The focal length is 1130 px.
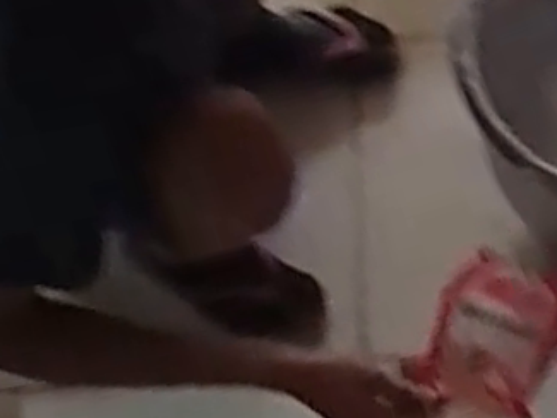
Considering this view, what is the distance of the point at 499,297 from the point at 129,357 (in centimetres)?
31.9

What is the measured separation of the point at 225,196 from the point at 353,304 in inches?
20.23

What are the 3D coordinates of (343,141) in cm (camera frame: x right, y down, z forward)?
(7.7, -8.0, 134.1)

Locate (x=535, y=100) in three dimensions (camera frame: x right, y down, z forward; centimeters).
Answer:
(24.8, -10.5, 107.5)

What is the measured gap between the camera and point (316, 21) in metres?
1.351

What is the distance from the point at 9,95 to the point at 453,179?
57.7 centimetres

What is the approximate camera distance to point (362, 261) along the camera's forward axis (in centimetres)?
137.2

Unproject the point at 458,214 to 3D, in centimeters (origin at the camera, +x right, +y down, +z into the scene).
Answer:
(21.2, 0.7, 132.8)

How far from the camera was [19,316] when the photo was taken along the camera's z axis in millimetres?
969

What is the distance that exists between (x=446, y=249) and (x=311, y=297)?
19.8 cm

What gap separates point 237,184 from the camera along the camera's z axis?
89.5 cm

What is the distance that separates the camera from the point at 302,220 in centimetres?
137.8

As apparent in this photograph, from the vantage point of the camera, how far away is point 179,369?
985 millimetres

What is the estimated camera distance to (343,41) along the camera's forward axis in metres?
1.345

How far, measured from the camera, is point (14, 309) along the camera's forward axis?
97.1 centimetres

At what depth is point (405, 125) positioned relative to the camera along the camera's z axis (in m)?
1.315
